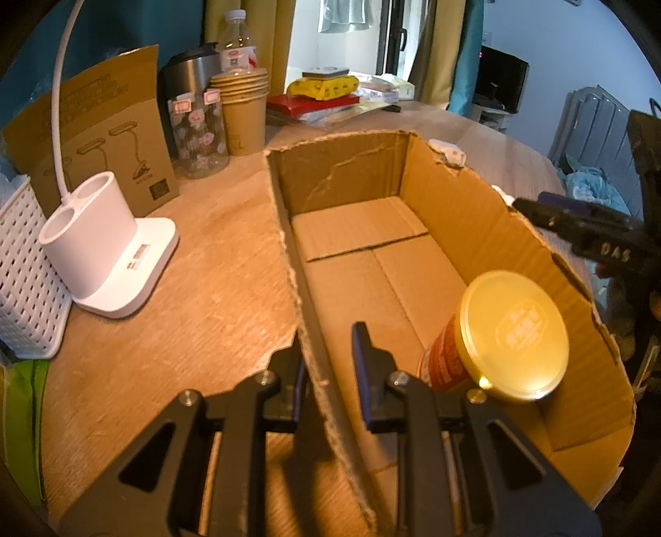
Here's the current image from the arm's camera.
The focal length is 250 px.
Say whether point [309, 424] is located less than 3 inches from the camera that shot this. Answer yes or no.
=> no
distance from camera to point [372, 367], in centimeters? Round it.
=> It's about 9 centimeters away.
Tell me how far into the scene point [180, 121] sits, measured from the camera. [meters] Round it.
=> It's about 0.21 meters away.
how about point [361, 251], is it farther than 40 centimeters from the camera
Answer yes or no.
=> no
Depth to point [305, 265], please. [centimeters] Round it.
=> 17 centimeters.
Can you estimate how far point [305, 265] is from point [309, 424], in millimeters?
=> Looks like 104 millimeters.
